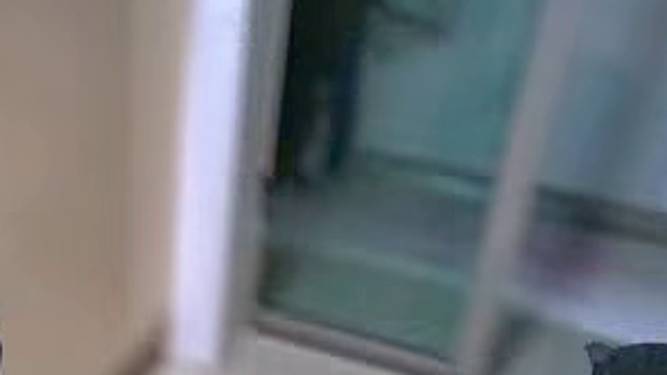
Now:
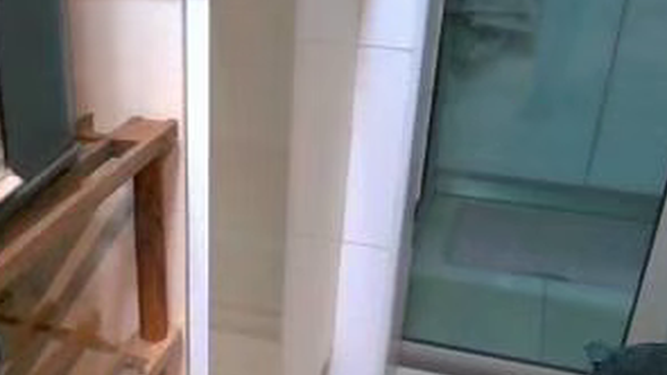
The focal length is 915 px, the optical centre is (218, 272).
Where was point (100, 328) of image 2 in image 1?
out of view
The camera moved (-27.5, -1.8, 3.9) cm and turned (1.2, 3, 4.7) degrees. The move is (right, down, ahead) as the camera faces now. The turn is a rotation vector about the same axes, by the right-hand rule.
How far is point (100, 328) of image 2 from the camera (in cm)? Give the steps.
In image 1: out of view, so can't triangulate
Estimated depth ≈ 71.3 cm
